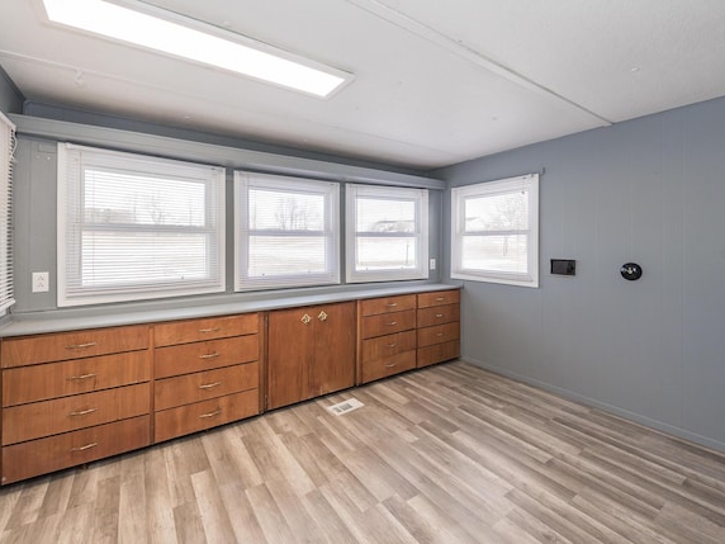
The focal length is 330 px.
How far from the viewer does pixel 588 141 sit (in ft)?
9.95

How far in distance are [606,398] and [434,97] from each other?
2.93 m

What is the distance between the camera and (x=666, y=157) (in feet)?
8.54

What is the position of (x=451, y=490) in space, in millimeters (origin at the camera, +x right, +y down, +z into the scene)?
(527, 1288, 1979)

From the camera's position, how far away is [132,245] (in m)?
2.62

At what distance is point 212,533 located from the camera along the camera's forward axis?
64.9 inches

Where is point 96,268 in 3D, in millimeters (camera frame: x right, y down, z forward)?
(-1989, -27, 2481)

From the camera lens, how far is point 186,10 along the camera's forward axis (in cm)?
146

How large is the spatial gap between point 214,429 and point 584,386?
10.7 feet

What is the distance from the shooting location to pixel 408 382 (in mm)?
3589

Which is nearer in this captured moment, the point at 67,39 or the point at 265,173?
the point at 67,39

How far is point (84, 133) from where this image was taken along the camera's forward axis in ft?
7.33

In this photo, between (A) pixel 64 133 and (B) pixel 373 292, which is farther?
(B) pixel 373 292

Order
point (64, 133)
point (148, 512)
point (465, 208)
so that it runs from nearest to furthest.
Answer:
point (148, 512), point (64, 133), point (465, 208)

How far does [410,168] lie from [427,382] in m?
2.70

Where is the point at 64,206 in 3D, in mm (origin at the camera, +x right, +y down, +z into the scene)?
(-2093, -461, 2320)

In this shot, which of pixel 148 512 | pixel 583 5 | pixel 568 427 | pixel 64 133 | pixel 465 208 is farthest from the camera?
pixel 465 208

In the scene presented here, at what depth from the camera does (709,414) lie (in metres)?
2.44

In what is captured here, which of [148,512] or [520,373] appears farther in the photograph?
[520,373]

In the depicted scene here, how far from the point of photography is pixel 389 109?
2560 mm

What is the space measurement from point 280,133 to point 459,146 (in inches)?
72.0

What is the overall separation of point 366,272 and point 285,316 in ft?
4.58

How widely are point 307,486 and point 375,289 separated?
7.35 feet
